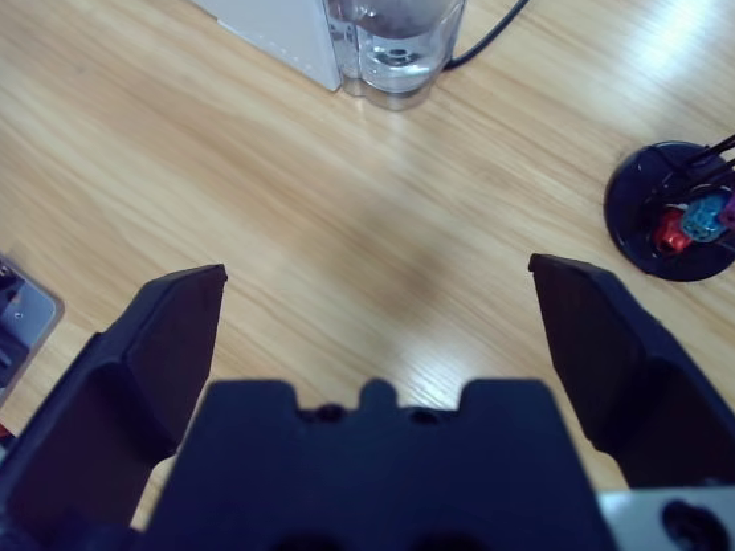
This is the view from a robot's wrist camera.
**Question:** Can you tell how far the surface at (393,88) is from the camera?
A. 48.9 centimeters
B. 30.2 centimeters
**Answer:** B. 30.2 centimeters

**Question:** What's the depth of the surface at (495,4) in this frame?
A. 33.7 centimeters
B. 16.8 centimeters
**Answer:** A. 33.7 centimeters

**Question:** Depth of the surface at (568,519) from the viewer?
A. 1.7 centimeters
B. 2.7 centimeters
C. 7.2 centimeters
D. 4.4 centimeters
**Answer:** D. 4.4 centimeters

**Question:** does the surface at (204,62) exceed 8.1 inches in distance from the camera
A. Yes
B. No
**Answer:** A. Yes

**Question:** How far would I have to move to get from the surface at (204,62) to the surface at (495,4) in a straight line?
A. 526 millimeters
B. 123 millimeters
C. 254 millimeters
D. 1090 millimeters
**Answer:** C. 254 millimeters

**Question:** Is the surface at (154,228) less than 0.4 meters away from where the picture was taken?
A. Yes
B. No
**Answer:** A. Yes

